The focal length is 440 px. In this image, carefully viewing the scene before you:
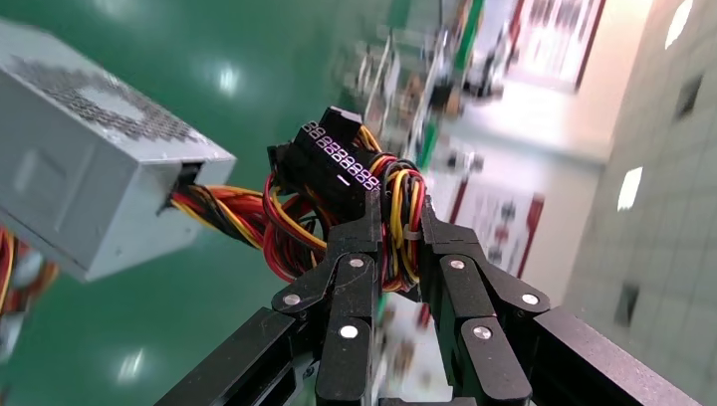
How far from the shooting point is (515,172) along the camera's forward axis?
5.139 metres

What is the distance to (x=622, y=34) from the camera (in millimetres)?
4870

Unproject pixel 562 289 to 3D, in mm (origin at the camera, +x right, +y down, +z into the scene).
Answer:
(2423, 1026, 5086)

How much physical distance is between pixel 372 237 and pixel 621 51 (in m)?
5.900

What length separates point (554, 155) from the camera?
16.599ft

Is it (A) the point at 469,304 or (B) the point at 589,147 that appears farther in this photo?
(B) the point at 589,147

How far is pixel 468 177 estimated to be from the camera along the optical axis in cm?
521.0

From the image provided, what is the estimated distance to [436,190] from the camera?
5.248 m

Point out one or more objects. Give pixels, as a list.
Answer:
- power supply (54, 179)

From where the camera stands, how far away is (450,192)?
5231 millimetres

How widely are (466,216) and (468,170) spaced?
55.3 centimetres

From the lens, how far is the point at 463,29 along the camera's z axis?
4419mm

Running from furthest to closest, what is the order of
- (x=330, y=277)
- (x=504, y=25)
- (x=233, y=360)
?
1. (x=504, y=25)
2. (x=330, y=277)
3. (x=233, y=360)

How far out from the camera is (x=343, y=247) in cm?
12.2

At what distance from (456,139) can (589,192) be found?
1664 mm

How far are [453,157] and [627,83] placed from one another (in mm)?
2152

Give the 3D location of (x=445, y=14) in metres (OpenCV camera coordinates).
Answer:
(0.928, -2.011, 4.597)

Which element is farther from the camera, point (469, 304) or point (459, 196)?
point (459, 196)
